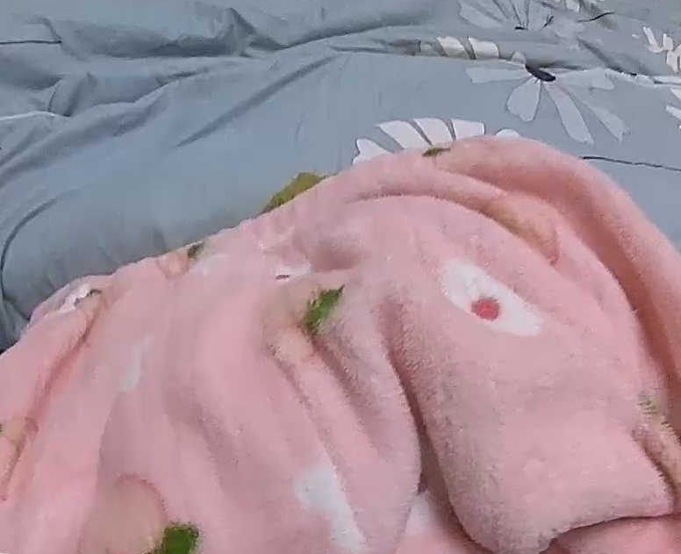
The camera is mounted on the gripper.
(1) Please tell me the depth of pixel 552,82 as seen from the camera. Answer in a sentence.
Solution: From the viewpoint of this photo, pixel 552,82 is 56.4 cm away.
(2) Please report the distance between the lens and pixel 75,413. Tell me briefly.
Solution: The depth of pixel 75,413 is 19.4 cm.
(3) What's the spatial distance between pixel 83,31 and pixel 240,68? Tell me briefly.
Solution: Pixel 83,31 and pixel 240,68 are 23.4 cm apart.
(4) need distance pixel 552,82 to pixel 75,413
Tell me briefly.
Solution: Pixel 552,82 and pixel 75,413 sit about 58.4 cm from each other.
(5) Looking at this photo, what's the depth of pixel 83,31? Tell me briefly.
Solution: The depth of pixel 83,31 is 61.9 cm.
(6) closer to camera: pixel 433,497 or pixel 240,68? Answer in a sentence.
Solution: Looking at pixel 433,497 and pixel 240,68, the camera sits closer to pixel 433,497.
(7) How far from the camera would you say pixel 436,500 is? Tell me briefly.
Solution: Judging by eye, pixel 436,500 is 14.8 cm from the camera.
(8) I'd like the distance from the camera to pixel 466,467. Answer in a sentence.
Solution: From the viewpoint of this photo, pixel 466,467 is 13.8 cm away.
